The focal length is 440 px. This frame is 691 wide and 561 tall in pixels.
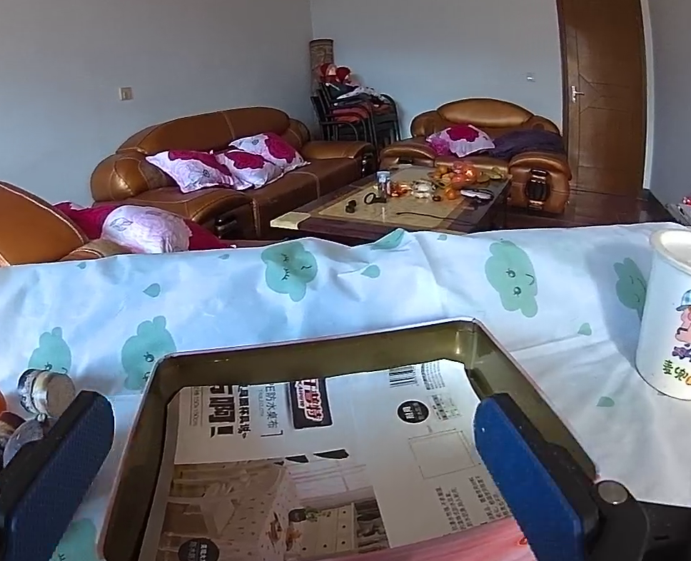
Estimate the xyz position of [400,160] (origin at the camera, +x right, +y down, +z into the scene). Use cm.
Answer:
(46.2, -98.1, 350.2)

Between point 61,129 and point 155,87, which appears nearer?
point 61,129

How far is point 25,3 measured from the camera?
1.612m

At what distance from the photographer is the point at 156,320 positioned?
30.9 centimetres

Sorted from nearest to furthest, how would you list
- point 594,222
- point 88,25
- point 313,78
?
point 88,25 < point 594,222 < point 313,78

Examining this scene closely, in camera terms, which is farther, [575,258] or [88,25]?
[88,25]

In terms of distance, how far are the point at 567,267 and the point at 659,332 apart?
0.107 meters

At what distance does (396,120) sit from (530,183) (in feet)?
5.698

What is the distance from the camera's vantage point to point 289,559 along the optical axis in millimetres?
168

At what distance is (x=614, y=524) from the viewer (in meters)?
0.058

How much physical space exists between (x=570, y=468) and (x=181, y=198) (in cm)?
224.5

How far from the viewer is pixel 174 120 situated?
2.677 m

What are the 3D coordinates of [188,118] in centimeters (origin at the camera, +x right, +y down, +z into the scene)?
(-106.9, -112.9, 276.3)

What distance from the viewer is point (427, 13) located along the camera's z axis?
3751mm

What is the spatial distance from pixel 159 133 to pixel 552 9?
12.139 feet

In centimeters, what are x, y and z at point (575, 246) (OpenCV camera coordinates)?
(20.4, -2.8, 34.9)

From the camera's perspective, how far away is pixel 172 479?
207mm

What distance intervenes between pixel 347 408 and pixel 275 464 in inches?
2.34

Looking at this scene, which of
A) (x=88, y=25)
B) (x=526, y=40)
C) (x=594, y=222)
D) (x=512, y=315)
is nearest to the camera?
(x=512, y=315)

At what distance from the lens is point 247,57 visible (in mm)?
3434

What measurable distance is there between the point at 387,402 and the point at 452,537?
138 millimetres

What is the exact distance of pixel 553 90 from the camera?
3592mm

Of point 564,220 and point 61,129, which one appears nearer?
point 61,129
